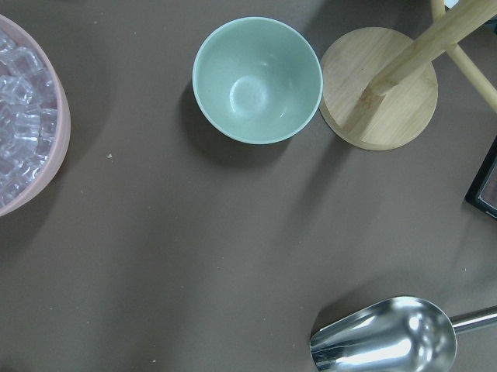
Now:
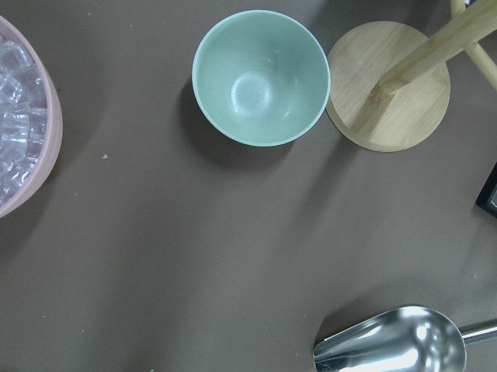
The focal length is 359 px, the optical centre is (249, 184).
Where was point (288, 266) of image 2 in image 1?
[285, 259]
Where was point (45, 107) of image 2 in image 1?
[55, 107]
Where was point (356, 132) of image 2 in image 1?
[348, 132]
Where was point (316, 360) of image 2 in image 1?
[312, 351]
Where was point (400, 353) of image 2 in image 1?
[394, 342]
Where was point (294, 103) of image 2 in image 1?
[289, 104]
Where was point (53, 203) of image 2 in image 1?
[61, 200]
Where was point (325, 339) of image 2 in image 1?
[321, 330]
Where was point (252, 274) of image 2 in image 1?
[251, 268]
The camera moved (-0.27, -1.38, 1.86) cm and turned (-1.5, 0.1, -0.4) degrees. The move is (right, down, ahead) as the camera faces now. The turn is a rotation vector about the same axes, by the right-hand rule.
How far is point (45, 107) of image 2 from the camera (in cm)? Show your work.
In image 1: (55, 107)
Lens distortion: small
With the camera's turn undone = (55, 107) rotated by (1.5, -0.1, 0.4) degrees = (54, 96)
Shift in y = 96 - 107 = -11 px
Pixels from centre = 96 - 184 = -88 px
Depth = (focal length * move down - pixels from centre * move ahead) / shift = (359 * (-1.38) - (-88) * 1.86) / (-11) = (-495.42 - (-163.68)) / (-11) = -331.74 / (-11) = 30.2 cm
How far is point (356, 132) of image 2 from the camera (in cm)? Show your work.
In image 1: (348, 132)
Lens distortion: small
With the camera's turn undone = (348, 132) rotated by (1.5, -0.1, 0.4) degrees = (348, 123)
Shift in y = 123 - 132 = -9 px, too small to triangulate
Depth ~ 39.9 cm
